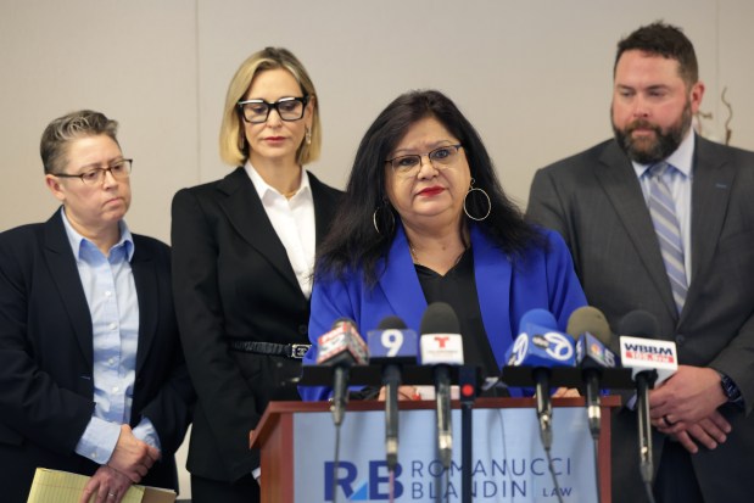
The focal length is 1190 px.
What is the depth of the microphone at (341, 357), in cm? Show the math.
Opposite edges: (318, 339), (341, 424)
True size parallel to the image plane ≈ 16.3 cm
Apparent size = √((341 − 318)² + (424 − 339)²) = 88 px
Distance from the camera = focal length × true size ÷ apparent size = 1190 × 16.3 ÷ 88 = 220.4 cm
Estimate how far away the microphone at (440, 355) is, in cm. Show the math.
Opposite edges: (444, 302), (443, 468)
True size parallel to the image plane ≈ 31.0 cm
Apparent size = √((444 − 443)² + (468 − 302)²) = 166 px
Distance from the camera = focal length × true size ÷ apparent size = 1190 × 31.0 ÷ 166 = 222.2 cm
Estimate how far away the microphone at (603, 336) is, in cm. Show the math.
Opposite edges: (570, 314), (599, 436)
True size parallel to the image plane ≈ 24.5 cm
Apparent size = √((599 − 570)² + (436 − 314)²) = 125 px
Distance from the camera = focal length × true size ÷ apparent size = 1190 × 24.5 ÷ 125 = 233.2 cm
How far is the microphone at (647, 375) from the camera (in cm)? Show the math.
Opposite edges: (624, 315), (652, 485)
True size parallel to the image plane ≈ 33.4 cm
Apparent size = √((652 − 624)² + (485 − 315)²) = 172 px
Distance from the camera = focal length × true size ÷ apparent size = 1190 × 33.4 ÷ 172 = 231.1 cm
